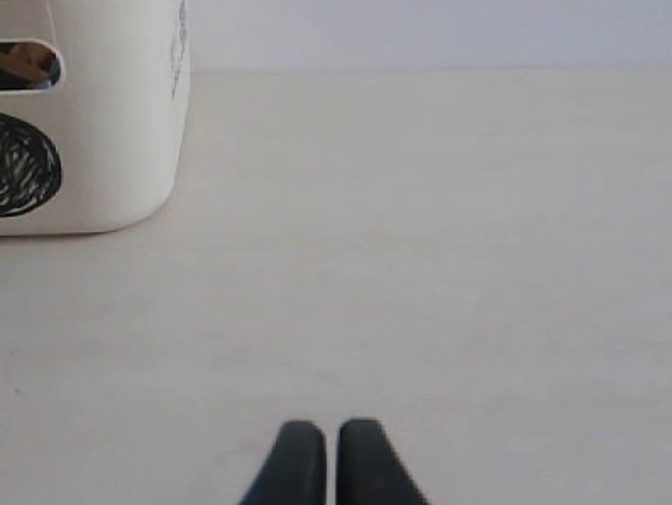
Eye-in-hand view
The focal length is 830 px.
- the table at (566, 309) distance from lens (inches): 16.7
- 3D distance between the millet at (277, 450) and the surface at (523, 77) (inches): Not in this picture.
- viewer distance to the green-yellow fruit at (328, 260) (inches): Green-yellow fruit not visible.
